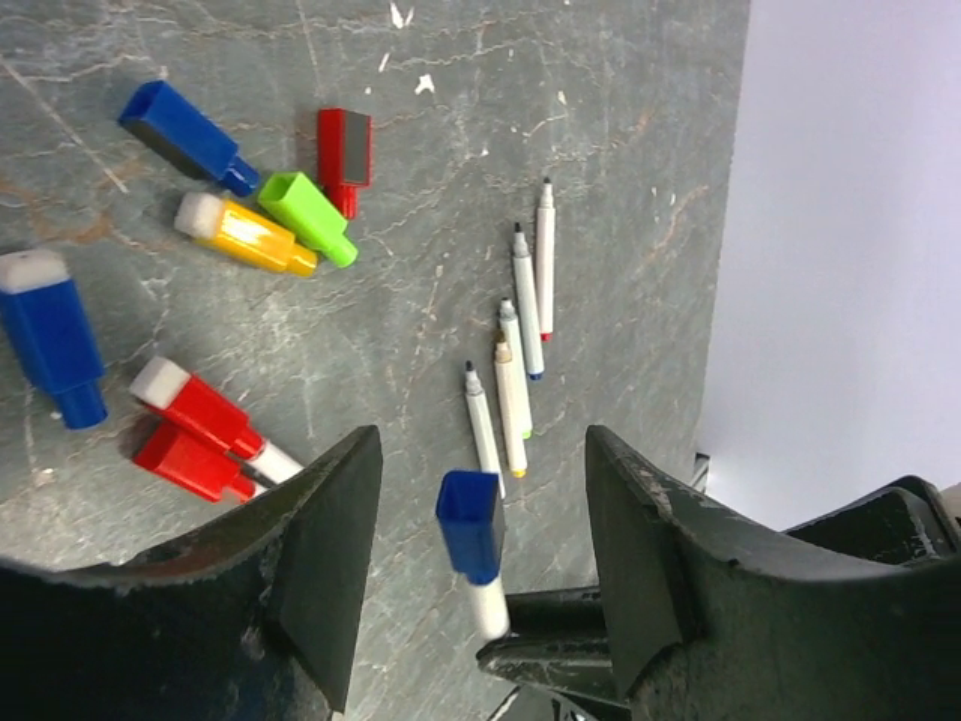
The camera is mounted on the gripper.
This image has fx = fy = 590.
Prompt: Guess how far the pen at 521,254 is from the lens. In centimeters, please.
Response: 29 centimeters

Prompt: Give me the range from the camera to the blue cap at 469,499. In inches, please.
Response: 5 inches

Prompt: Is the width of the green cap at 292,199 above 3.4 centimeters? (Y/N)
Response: N

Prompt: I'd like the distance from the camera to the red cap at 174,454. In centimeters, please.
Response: 15 centimeters

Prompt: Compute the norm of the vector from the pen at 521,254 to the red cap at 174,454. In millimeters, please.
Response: 186 millimeters

